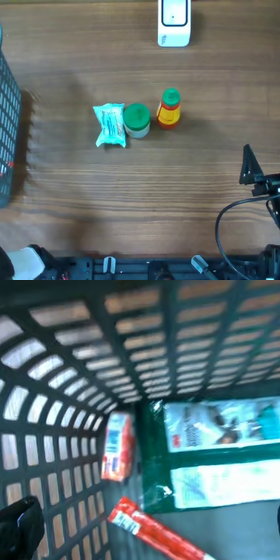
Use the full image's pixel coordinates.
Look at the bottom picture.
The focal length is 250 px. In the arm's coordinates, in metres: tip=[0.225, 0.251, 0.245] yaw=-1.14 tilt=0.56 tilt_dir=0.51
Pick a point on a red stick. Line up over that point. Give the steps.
Red stick: at (157, 530)
Going straight down, the gripper lands at: (172, 465)
Gap right in the picture ≈ -0.018 m
Gap up in the picture ≈ -0.079 m
Picture right, in the arm's axes = (cos(yaw), sin(yaw)) = (cos(-1.14), sin(-1.14)) = (0.418, -0.909)
Picture up, in the arm's axes = (-sin(yaw), cos(yaw)) = (0.909, 0.418)
Move = gap right × picture right + gap up × picture up = -0.018 × (0.418, -0.909) + (-0.079) × (0.909, 0.418) = (-0.079, -0.017) m
New position = tip + move = (0.225, 0.251) + (-0.079, -0.017) = (0.146, 0.234) m
Length of the move = √((-0.079)² + (-0.017)²) = 0.081 m
Lined up already (within 0.02 m)? 0.081 ≥ 0.02, so no
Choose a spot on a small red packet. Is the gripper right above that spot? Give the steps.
Small red packet: at (117, 445)
Going straight down, the gripper lands at: (172, 465)
Gap right in the picture ≈ -0.058 m
Gap up in the picture ≈ 0.024 m
Picture right, in the arm's axes = (cos(yaw), sin(yaw)) = (cos(-1.14), sin(-1.14)) = (0.418, -0.909)
Picture up, in the arm's axes = (-sin(yaw), cos(yaw)) = (0.909, 0.418)
Move = gap right × picture right + gap up × picture up = -0.058 × (0.418, -0.909) + 0.024 × (0.909, 0.418) = (-0.002, 0.063) m
New position = tip + move = (0.225, 0.251) + (-0.002, 0.063) = (0.223, 0.314) m
Length of the move = √((-0.002)² + 0.063²) = 0.063 m
Lined up (within 0.02 m)? 0.063 ≥ 0.02, so no
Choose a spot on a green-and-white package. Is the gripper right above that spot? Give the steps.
Green-and-white package: at (266, 455)
Going straight down, the gripper lands at: (172, 465)
Gap right in the picture ≈ 0.117 m
Gap up in the picture ≈ 0.015 m
Picture right, in the arm's axes = (cos(yaw), sin(yaw)) = (cos(-1.14), sin(-1.14)) = (0.418, -0.909)
Picture up, in the arm's axes = (-sin(yaw), cos(yaw)) = (0.909, 0.418)
Move = gap right × picture right + gap up × picture up = 0.117 × (0.418, -0.909) + 0.015 × (0.909, 0.418) = (0.063, -0.100) m
New position = tip + move = (0.225, 0.251) + (0.063, -0.100) = (0.288, 0.151) m
Length of the move = √(0.063² + (-0.100)²) = 0.118 m
Lined up (within 0.02 m)? 0.118 ≥ 0.02, so no
